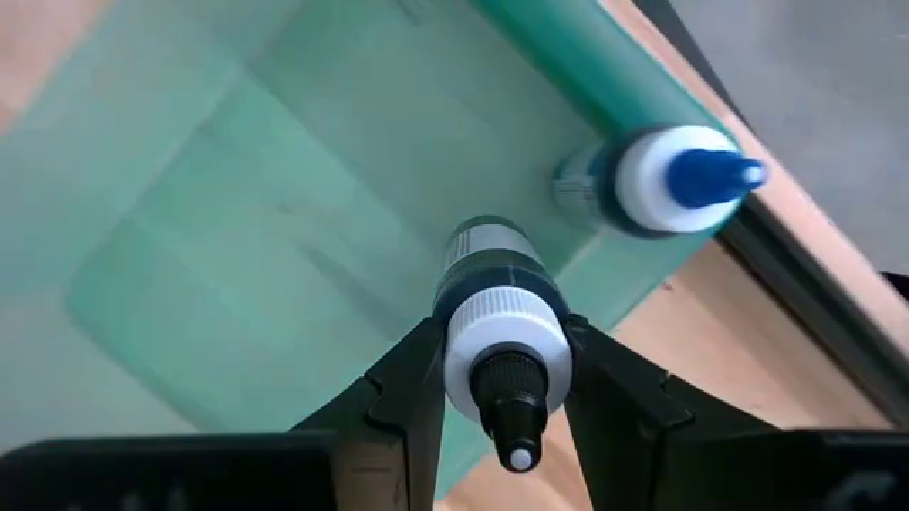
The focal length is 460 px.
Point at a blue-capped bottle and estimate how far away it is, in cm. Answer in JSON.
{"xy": [663, 185], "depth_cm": 12.1}
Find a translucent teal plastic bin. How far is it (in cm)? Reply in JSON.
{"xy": [260, 146], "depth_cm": 20.9}
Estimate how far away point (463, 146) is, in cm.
20.9
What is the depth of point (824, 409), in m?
0.23
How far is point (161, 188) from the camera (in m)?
0.21
